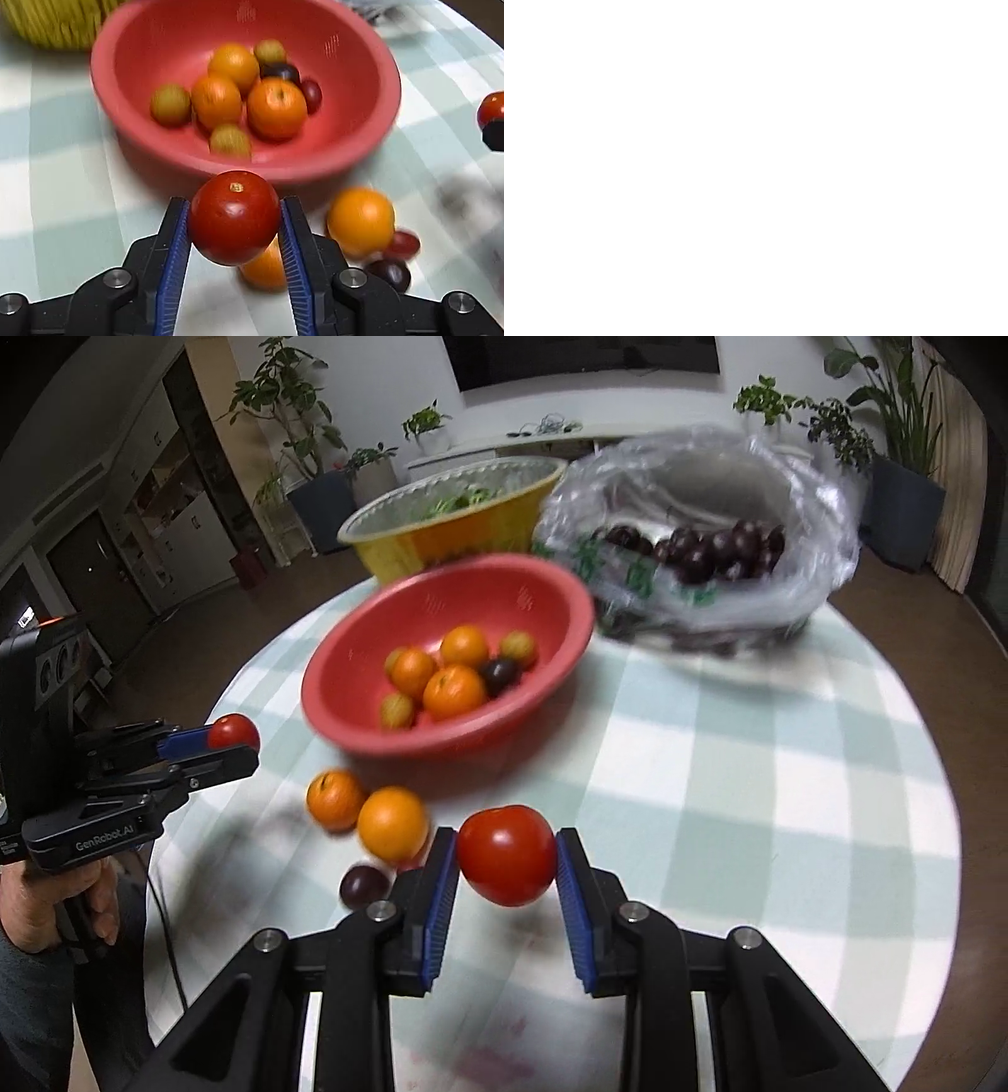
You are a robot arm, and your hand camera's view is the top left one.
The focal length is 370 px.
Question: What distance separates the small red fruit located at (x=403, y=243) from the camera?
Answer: 18.6 cm

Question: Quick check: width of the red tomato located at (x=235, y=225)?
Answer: 3.0 cm

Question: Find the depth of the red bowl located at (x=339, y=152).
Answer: 17.3 cm

